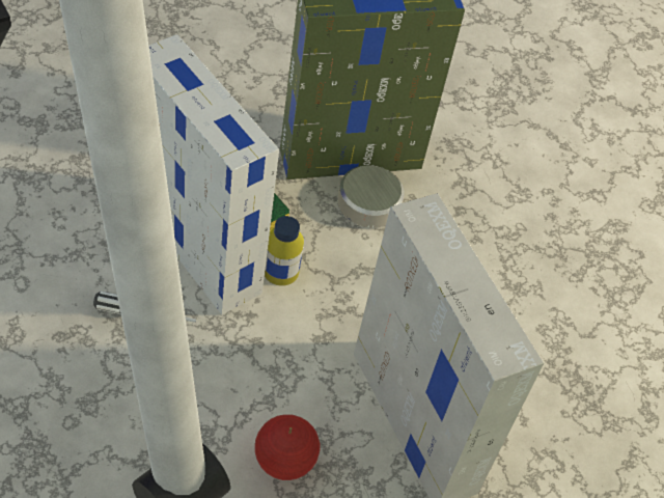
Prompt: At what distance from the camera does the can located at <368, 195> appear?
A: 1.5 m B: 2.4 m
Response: A: 1.5 m

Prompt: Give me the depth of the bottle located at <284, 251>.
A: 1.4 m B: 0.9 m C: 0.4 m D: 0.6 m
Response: A: 1.4 m

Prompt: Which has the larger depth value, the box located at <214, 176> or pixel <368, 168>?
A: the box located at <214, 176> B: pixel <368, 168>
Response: B: pixel <368, 168>

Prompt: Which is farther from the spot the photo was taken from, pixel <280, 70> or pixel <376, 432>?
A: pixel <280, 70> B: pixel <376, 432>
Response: A: pixel <280, 70>

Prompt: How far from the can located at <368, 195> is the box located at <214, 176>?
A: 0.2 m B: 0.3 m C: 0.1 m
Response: B: 0.3 m

